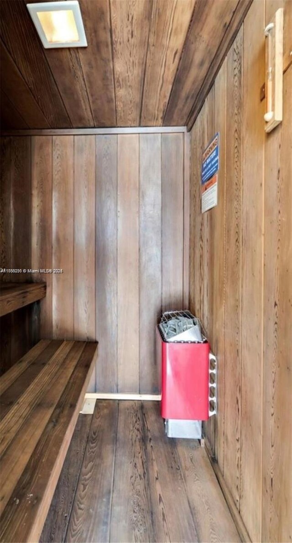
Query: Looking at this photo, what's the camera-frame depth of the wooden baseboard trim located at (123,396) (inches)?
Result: 62.8 in
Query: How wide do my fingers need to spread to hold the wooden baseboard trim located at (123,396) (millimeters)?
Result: 30 mm
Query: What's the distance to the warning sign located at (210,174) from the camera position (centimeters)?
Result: 120.0 cm
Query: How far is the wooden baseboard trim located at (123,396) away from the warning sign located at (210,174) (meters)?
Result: 1.245 m
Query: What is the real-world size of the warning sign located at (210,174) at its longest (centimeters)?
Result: 33.7 cm
